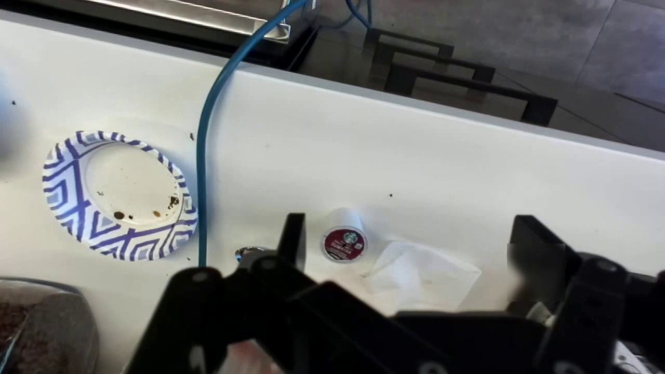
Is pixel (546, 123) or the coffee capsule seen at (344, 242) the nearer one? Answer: the coffee capsule seen at (344, 242)
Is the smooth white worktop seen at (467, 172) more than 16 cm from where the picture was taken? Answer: yes
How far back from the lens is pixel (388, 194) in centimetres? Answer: ~41.0 cm
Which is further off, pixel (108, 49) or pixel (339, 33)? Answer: pixel (339, 33)
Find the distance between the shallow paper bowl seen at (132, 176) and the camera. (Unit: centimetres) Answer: ~40.9 cm
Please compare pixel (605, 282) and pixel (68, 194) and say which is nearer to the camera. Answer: pixel (605, 282)
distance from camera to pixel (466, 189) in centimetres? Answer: ~40.5 cm
